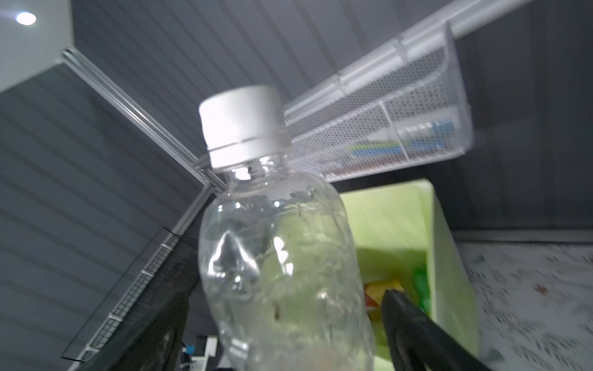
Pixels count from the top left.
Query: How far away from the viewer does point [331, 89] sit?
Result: 37.1 cm, roughly.
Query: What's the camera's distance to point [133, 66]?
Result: 56.7 cm or so.
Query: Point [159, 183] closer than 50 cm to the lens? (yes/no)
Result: No
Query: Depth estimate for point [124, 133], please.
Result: The depth is 69.0 cm.
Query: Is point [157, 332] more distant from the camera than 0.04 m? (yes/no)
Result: Yes
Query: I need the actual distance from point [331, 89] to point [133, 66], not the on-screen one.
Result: That's roughly 55.2 cm.
